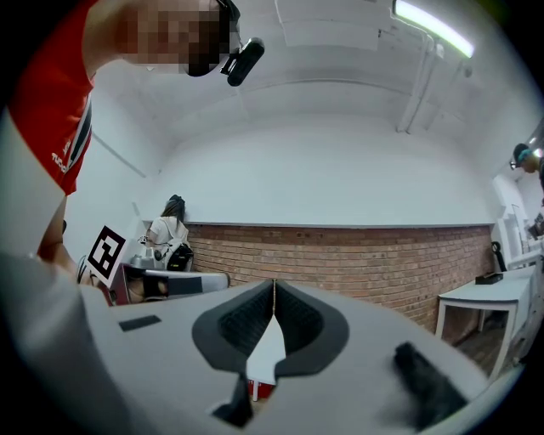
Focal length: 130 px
What's the camera depth reading for the point at (x=222, y=264)? A rough figure will do. Don't use digits.
one hundred sixteen centimetres
Which one is closer to the lens, the point at (x=170, y=138) or the point at (x=314, y=172), in this image?
the point at (x=314, y=172)
Please report the distance between the lens and the point at (x=350, y=144). A rough figure will do. Don't use digits.
one hundred nineteen centimetres
Camera-to-point at (x=218, y=270) range? A rough figure will do. Don't use digits.
one hundred fourteen centimetres
Give the depth of the point at (x=356, y=222) relative to the camera. A rough figure will do. Don't use digits.
ninety centimetres
Work out how far the point at (x=356, y=222) is from the point at (x=314, y=172). A rough figure will do. Don't use digits.
fifty-eight centimetres
please estimate depth for the point at (x=376, y=293)
A rough figure will do. Don't use digits.
seventy-eight centimetres
